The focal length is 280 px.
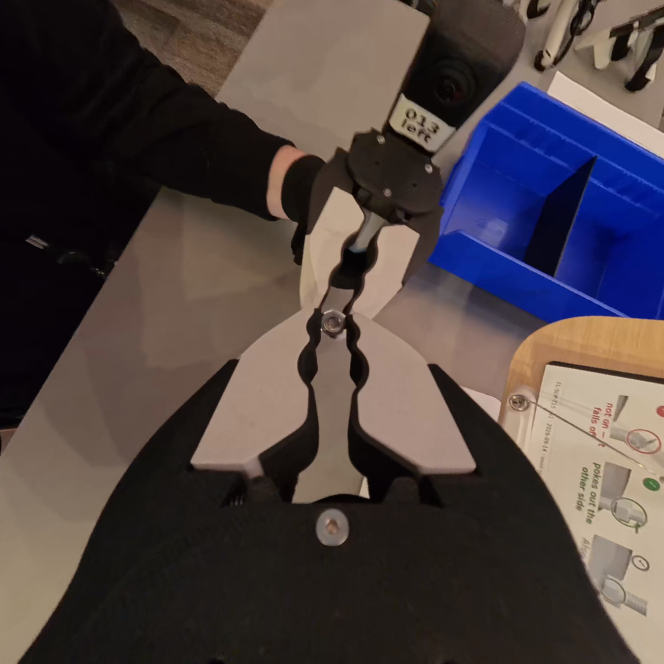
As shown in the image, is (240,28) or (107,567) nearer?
(107,567)

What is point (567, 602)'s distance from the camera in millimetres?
45

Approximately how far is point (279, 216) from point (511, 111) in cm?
32.4

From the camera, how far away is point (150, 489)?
59 mm

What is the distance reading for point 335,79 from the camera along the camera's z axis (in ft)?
1.36

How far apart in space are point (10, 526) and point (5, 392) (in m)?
0.15

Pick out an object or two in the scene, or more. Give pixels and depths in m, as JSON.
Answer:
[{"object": "small nut", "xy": [332, 323], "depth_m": 0.147}]

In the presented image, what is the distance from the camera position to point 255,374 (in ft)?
0.29

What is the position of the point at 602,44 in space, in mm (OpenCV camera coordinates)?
(534, -567, 550)

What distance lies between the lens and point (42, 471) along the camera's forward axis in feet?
0.99

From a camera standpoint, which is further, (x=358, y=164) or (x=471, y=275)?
(x=471, y=275)

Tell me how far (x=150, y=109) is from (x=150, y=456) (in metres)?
0.37

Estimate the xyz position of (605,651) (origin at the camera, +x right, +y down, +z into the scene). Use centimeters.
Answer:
(4.0, 4.6, 4.1)

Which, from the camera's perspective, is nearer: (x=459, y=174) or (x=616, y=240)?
(x=459, y=174)

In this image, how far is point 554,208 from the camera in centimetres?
39.1

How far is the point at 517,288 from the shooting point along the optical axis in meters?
0.35

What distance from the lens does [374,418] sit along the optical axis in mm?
75

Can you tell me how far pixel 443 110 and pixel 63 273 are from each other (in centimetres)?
40.2
